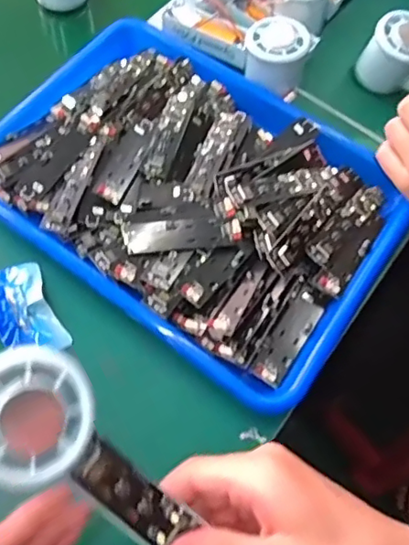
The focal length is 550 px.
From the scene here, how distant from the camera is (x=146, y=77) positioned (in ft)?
1.677

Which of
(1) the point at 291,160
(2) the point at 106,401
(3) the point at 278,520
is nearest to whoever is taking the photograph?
(3) the point at 278,520

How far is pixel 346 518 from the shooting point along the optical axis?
286mm

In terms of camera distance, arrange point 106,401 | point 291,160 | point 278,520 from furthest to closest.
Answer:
point 291,160, point 106,401, point 278,520

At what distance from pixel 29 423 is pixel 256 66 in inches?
15.96

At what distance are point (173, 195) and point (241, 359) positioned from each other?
14.4 cm

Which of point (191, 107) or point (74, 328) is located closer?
point (74, 328)

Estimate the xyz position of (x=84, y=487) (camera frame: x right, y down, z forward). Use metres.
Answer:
(-0.056, 0.100, 0.264)

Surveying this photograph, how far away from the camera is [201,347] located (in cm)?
42.2

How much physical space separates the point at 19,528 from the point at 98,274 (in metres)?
0.179

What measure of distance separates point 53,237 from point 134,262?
68 mm

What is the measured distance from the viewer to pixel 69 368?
0.253m

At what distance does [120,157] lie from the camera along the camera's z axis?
46.7 centimetres

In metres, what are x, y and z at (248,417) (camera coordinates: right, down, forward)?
(0.031, 0.105, 0.423)

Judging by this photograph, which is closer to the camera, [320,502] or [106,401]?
[320,502]

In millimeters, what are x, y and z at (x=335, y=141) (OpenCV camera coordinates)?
(115, -118, 496)

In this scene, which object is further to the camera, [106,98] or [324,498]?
[106,98]

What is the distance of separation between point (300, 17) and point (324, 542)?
1.549ft

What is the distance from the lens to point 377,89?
0.546 m

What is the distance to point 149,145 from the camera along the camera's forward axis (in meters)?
0.474

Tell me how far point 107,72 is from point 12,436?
15.37 inches

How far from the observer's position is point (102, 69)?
521mm

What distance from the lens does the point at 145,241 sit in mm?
430
